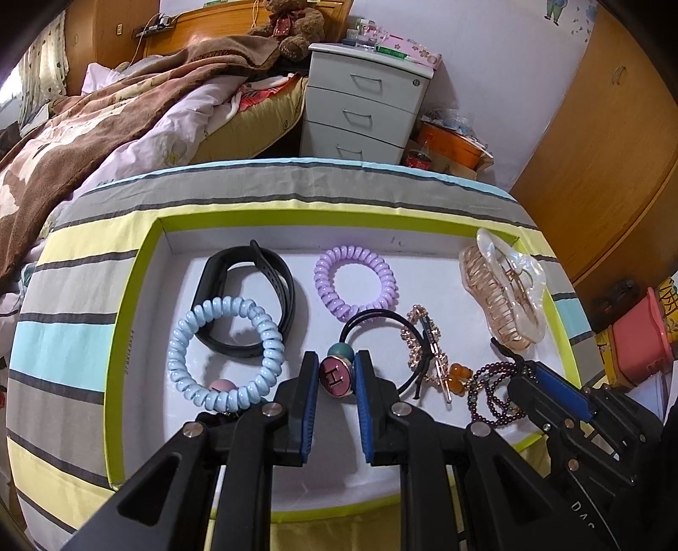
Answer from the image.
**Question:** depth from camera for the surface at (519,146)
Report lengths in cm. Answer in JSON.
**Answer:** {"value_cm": 91}

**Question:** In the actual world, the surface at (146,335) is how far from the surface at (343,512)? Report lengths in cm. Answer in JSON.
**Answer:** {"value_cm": 13}

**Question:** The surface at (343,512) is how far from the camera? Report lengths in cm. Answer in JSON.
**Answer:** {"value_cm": 7}

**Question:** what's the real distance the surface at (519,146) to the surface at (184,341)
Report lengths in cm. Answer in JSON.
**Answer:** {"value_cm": 149}

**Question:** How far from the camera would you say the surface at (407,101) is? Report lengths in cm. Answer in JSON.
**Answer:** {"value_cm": 64}

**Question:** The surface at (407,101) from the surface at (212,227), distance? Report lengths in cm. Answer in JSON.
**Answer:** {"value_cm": 81}

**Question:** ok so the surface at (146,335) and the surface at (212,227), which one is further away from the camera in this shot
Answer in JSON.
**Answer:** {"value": "surface at (212,227)"}

